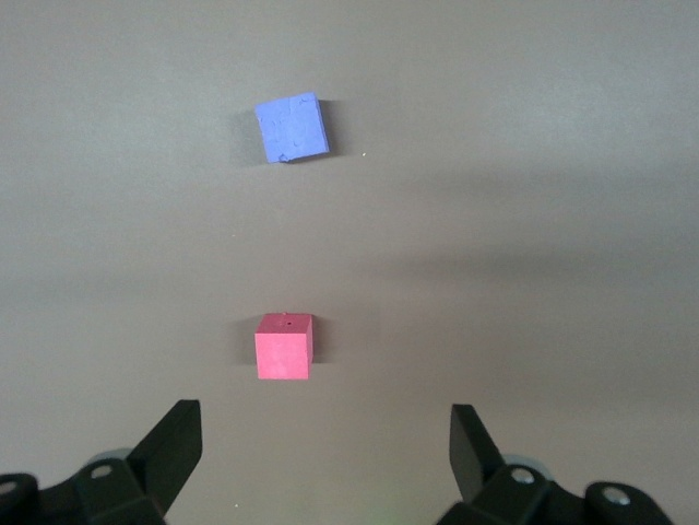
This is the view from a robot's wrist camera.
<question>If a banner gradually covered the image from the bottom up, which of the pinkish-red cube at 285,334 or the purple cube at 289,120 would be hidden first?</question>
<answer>The pinkish-red cube</answer>
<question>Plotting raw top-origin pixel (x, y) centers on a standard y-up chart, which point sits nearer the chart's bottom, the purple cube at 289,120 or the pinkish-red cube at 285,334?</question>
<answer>The purple cube</answer>
